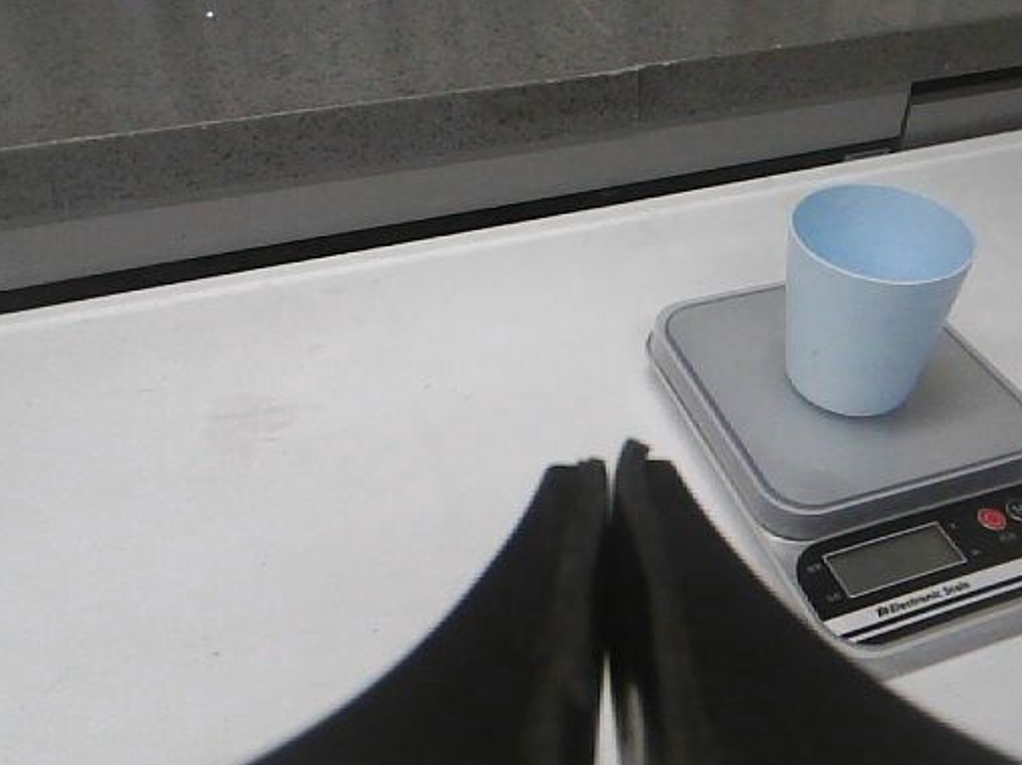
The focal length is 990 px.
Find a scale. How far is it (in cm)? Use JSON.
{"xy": [926, 529], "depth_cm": 41.0}
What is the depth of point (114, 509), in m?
0.43
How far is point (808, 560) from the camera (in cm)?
39.6
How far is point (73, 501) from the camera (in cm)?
43.5
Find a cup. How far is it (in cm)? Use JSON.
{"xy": [881, 253], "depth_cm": 44.0}
